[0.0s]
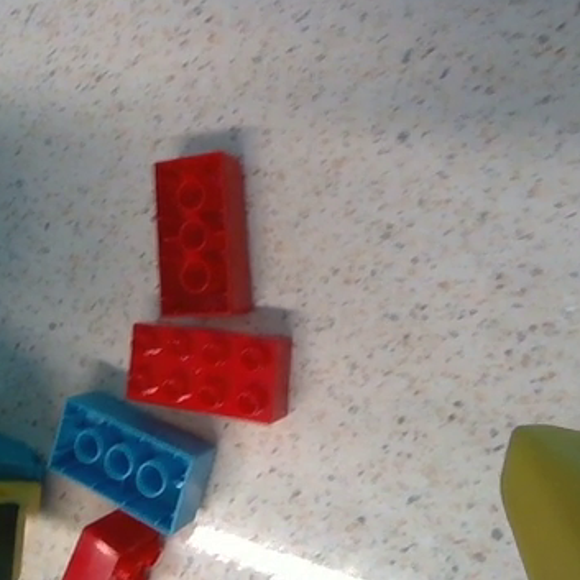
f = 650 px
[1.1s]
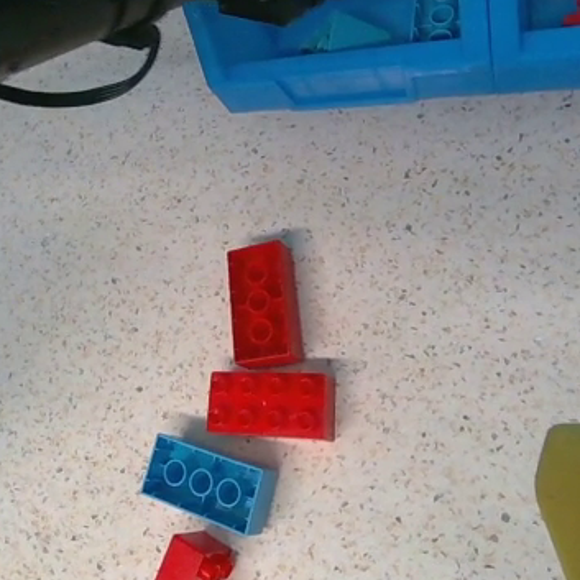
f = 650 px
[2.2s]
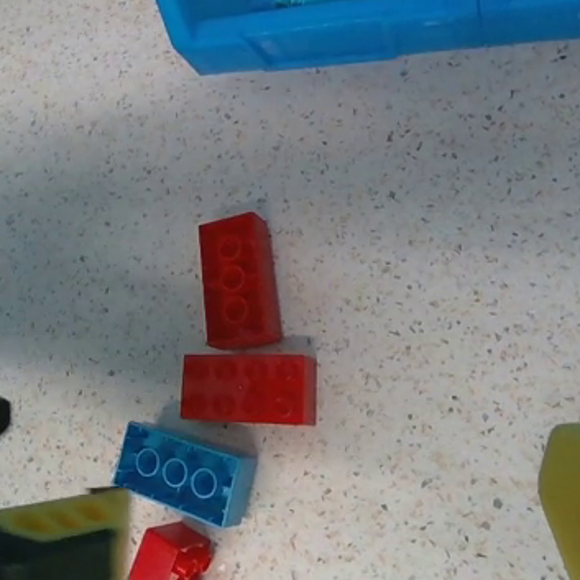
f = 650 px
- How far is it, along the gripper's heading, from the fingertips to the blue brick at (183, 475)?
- ~151 millimetres
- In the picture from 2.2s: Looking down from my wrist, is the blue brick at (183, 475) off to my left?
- Yep
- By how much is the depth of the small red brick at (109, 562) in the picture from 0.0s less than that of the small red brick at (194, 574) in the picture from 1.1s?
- 55 millimetres
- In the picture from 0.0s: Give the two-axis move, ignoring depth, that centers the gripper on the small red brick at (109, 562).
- Left: 46 millimetres and down: 154 millimetres
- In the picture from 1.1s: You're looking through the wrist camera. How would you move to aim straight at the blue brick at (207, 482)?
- Left: 10 millimetres and down: 190 millimetres
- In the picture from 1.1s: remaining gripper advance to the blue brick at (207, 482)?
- ~163 millimetres
